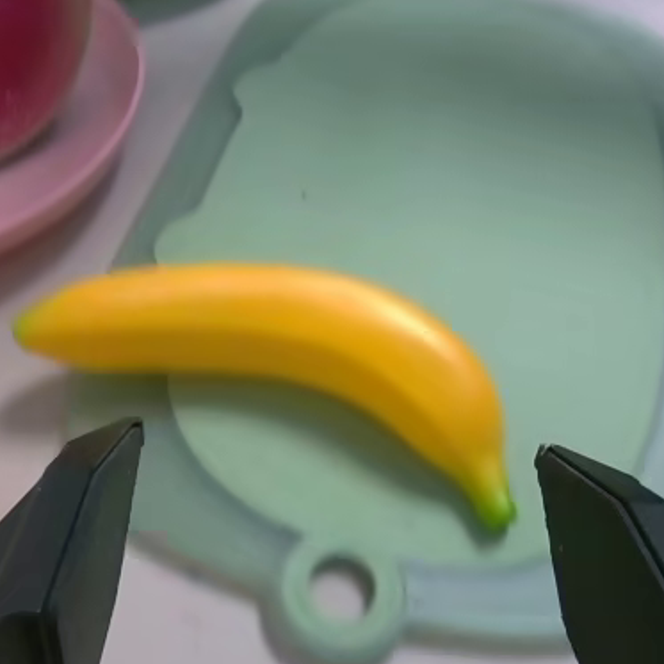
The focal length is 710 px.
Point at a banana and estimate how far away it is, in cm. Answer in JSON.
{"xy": [283, 337], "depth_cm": 20.9}
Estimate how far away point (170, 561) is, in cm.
20.5
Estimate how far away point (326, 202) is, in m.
0.282
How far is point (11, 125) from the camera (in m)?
0.272
